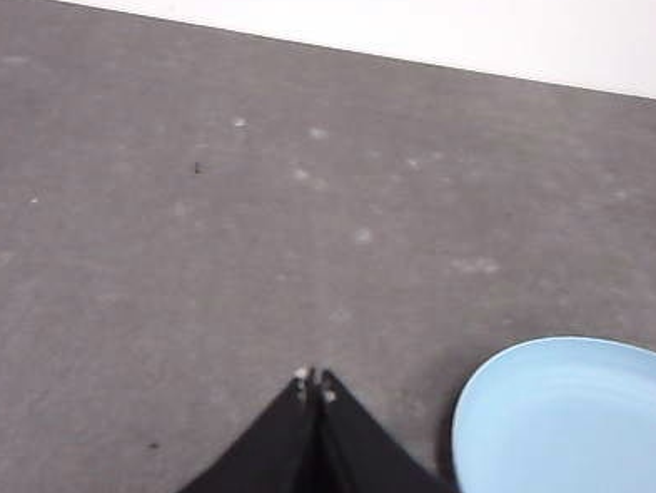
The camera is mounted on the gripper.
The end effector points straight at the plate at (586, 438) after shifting 14.0 centimeters to the right and 16.0 centimeters down.
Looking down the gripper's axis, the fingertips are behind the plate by 21.9 centimeters.
